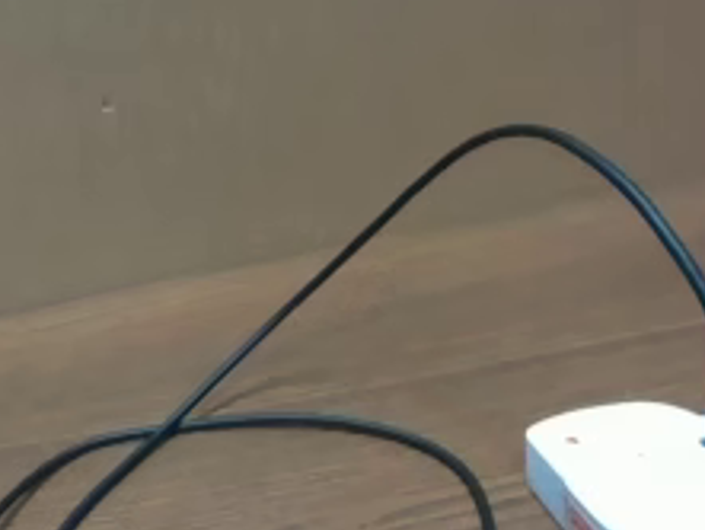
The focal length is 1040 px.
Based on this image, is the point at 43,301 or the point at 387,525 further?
the point at 43,301

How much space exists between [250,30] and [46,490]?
0.951 feet

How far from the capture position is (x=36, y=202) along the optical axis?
598 millimetres

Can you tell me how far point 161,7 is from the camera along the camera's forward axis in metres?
0.579

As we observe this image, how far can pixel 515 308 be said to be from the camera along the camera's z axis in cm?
55.1

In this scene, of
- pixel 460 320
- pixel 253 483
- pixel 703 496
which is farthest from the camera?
pixel 460 320

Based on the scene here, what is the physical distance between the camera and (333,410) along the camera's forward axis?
0.481m

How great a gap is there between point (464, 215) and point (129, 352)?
23.0cm

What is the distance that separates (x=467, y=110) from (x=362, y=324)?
166 mm

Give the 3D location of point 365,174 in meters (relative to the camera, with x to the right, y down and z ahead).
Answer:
(0.005, -0.054, 0.645)

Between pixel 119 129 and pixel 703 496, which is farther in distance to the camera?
pixel 119 129

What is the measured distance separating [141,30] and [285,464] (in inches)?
10.69

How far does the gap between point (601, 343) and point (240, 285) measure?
20.0 cm

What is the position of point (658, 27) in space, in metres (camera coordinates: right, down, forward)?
(0.168, -0.136, 0.661)

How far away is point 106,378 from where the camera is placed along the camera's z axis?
20.79 inches

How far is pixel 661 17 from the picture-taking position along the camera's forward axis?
2.166 feet

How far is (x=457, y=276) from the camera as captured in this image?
0.593 m

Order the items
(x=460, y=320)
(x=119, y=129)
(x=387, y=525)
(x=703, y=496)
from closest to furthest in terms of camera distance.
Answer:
(x=703, y=496)
(x=387, y=525)
(x=460, y=320)
(x=119, y=129)

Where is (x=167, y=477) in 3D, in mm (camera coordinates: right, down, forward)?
(-79, 92, 443)

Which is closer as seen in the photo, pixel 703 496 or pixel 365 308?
pixel 703 496

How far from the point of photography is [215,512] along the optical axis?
0.417 m

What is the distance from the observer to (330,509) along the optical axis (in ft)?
1.362

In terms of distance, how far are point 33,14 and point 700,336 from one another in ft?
1.216
